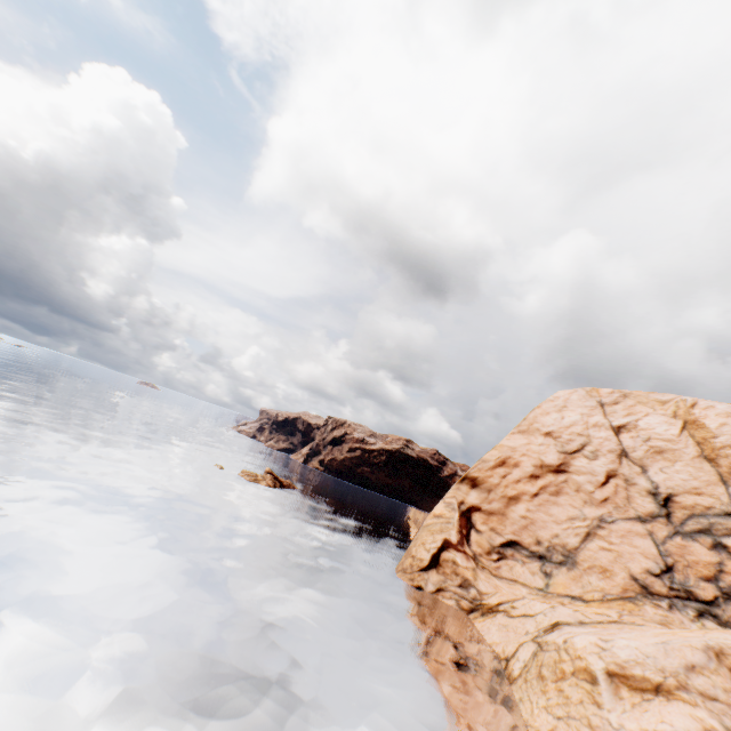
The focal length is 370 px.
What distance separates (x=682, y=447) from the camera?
123 feet

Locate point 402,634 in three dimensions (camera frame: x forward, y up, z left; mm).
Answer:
(23031, -16950, -2339)

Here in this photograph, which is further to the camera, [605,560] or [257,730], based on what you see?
[605,560]

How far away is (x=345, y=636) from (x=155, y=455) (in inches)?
1593

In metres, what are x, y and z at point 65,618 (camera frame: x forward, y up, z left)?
(14.68, -10.16, 12.04)

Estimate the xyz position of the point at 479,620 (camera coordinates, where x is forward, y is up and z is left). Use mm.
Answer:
(28828, -20135, -8964)

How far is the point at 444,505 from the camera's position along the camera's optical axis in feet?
140

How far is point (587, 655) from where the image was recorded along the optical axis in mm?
18281

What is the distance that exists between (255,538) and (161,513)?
7767mm

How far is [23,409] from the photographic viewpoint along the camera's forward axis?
164 feet

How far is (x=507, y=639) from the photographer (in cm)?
2570

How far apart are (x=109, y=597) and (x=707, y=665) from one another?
27.2m

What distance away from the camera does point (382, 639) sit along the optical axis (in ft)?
70.7

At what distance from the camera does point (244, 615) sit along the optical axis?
19172mm

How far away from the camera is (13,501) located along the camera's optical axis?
899 inches

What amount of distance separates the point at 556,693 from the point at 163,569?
71.2ft

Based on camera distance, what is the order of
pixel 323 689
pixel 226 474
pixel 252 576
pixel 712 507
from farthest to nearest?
pixel 226 474 → pixel 712 507 → pixel 252 576 → pixel 323 689

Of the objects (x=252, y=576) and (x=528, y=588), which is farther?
(x=528, y=588)

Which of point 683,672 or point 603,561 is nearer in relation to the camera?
point 683,672

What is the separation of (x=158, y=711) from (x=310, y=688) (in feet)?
19.9

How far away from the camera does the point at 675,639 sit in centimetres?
1841

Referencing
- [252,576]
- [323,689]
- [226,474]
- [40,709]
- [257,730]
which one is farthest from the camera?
[226,474]

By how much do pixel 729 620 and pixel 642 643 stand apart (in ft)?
59.2
